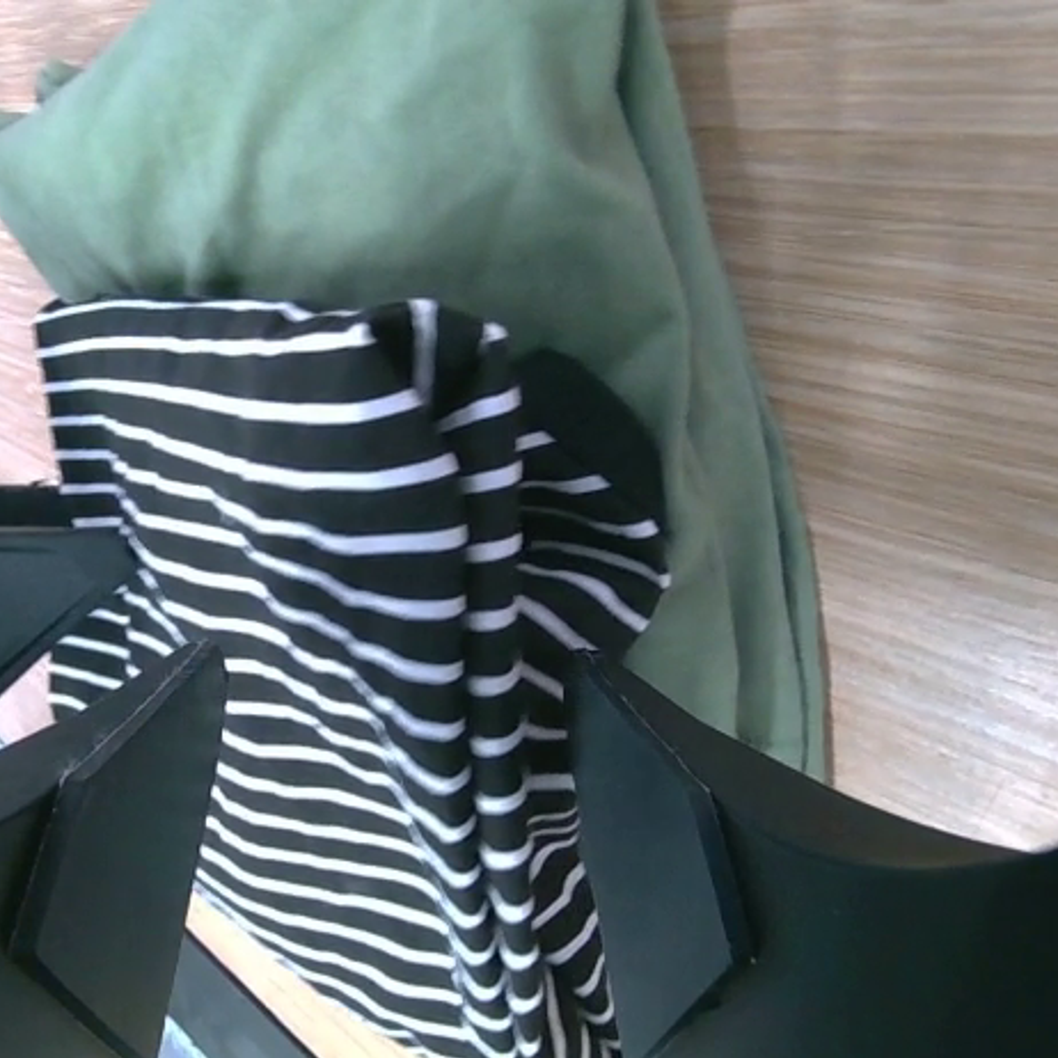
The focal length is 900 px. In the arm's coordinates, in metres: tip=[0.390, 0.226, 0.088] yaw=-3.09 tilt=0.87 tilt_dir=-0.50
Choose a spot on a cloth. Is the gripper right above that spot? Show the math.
Cloth: at (344, 498)
Going straight down, the gripper lands at: (389, 656)
Error right in the picture ≈ -0.007 m
Error up in the picture ≈ 0.027 m
Picture right, in the arm's axes = (cos(yaw), sin(yaw)) = (cos(-3.09), sin(-3.09)) = (-0.999, -0.052)
Picture up, in the arm's axes = (-sin(yaw), cos(yaw)) = (0.052, -0.999)
Move = error right · picture right + error up · picture up = -0.007 · (-0.999, -0.052) + 0.027 · (0.052, -0.999) = (0.008, -0.027) m
New position = tip + move = (0.390, 0.226) + (0.008, -0.027) = (0.398, 0.199) m
Length of the move = √(0.008² + (-0.027)²) = 0.028 m
Lined up (within 0.02 m)? 0.028 ≥ 0.02, so no
